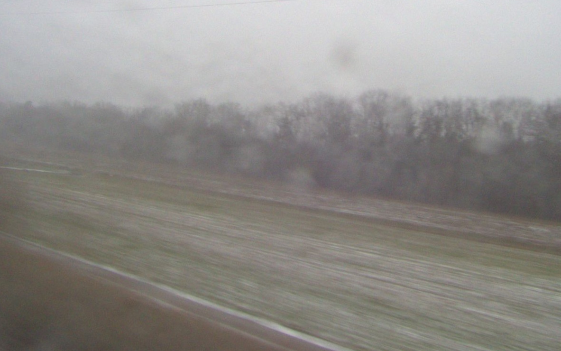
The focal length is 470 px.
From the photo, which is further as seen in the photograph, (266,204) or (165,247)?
(266,204)

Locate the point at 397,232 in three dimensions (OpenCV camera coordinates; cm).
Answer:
(1138, 532, 4457)

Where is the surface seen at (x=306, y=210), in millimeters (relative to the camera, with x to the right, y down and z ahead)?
(3137, 4013, 55585)

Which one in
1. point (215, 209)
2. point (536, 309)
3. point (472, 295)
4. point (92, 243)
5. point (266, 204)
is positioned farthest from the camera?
point (266, 204)

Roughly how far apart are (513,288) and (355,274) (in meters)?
8.76

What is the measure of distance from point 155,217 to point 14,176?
23.8 meters

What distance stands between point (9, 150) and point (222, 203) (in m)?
40.9

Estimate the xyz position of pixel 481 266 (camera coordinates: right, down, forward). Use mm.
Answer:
(13288, 5763, 29963)

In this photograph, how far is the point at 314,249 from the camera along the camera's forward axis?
2972 cm

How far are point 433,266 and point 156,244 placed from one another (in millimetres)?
16370

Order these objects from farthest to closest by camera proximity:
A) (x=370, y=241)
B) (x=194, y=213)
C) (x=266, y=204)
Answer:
1. (x=266, y=204)
2. (x=194, y=213)
3. (x=370, y=241)

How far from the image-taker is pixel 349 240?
3598 cm

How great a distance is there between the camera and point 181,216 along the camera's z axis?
3852cm

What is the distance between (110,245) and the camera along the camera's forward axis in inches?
942

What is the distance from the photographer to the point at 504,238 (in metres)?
47.1

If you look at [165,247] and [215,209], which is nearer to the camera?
[165,247]

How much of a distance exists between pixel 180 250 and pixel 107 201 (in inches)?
814

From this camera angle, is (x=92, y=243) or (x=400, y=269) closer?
(x=92, y=243)

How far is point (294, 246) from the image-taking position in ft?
98.8

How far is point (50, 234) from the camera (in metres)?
25.4

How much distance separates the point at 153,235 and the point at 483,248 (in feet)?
91.7

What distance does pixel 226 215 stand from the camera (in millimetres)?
42221

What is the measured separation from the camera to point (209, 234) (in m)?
31.2
